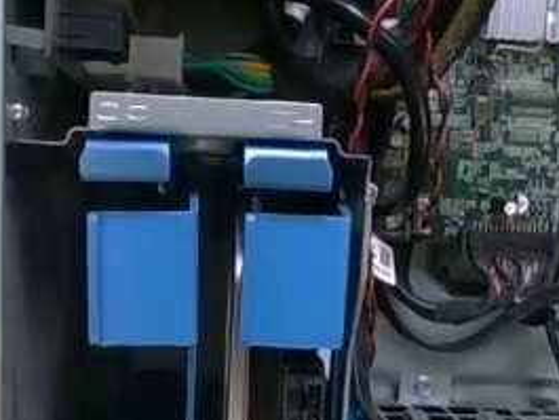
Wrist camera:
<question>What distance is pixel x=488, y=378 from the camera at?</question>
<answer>~0.319 meters</answer>
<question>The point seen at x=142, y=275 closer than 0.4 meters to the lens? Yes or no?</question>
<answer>yes</answer>
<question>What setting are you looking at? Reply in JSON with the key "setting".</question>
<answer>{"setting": "inside of a computer case"}</answer>
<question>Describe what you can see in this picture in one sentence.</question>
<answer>The picture shows the inside of a computer, with blue plastic parts in a black bay on the left, bundles of cables, and a green circuit board on the right.</answer>
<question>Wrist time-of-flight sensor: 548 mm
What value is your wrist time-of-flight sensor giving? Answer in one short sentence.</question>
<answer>My wrist time-of-flight sensor reads 548 mm.</answer>
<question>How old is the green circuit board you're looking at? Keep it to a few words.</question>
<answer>Can't tell from the photo.</answer>
